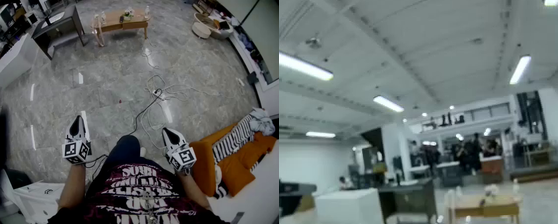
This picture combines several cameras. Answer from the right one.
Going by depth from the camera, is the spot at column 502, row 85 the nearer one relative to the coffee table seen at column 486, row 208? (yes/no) No.
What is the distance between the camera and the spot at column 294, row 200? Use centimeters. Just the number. 26.5
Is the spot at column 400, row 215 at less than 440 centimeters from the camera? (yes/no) Yes.
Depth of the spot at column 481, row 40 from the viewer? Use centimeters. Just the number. 258.5
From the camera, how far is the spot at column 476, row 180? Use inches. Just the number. 164.9
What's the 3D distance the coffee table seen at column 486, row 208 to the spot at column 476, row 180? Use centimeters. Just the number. 329.1
